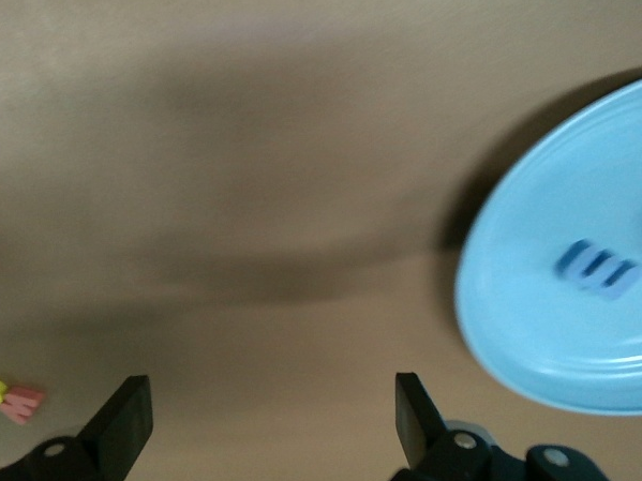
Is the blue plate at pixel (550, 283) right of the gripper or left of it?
right
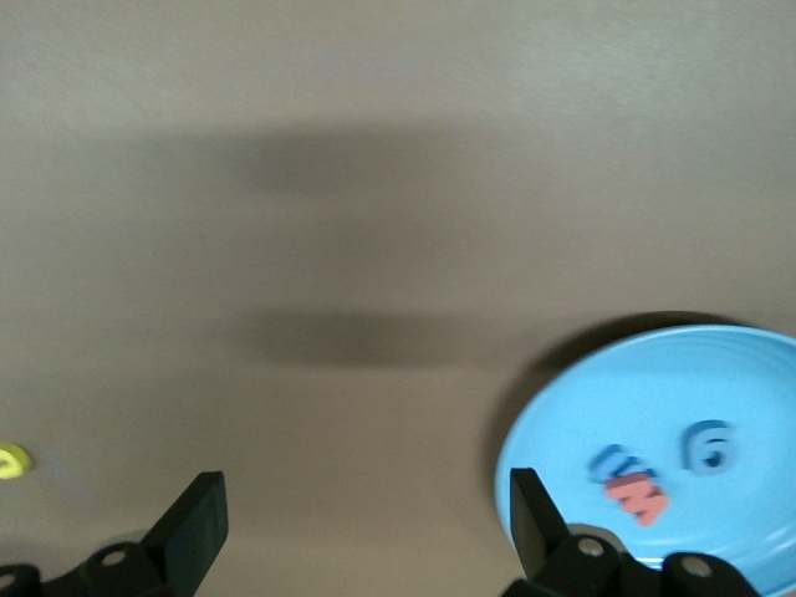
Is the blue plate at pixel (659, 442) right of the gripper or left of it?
right
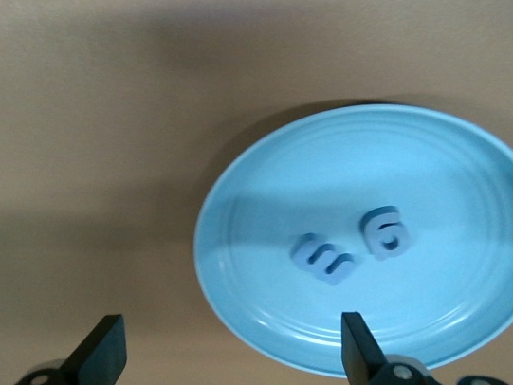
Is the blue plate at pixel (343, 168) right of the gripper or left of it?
right
